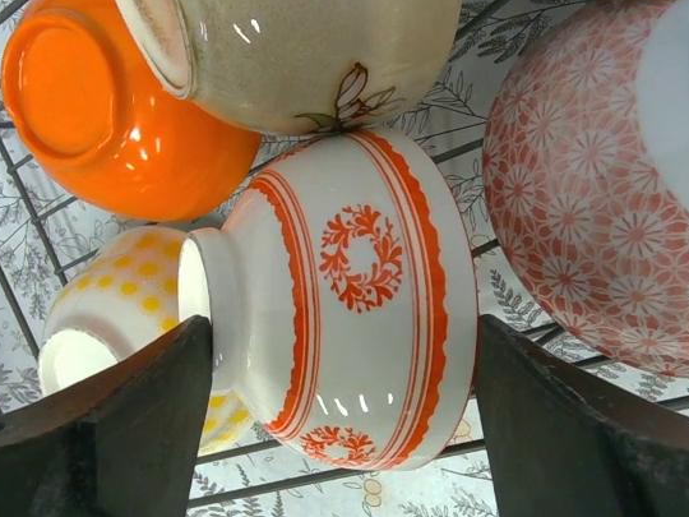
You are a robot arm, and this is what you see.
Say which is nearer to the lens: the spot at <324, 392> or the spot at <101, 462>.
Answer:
The spot at <101, 462> sits closer.
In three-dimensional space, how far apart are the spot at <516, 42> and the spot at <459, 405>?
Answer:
That's roughly 15.0 cm.
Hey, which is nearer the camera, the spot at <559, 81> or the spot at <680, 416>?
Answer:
It's the spot at <680, 416>.
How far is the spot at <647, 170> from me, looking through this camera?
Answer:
Approximately 11.8 cm.
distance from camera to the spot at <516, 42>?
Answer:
Looks like 21.9 cm.
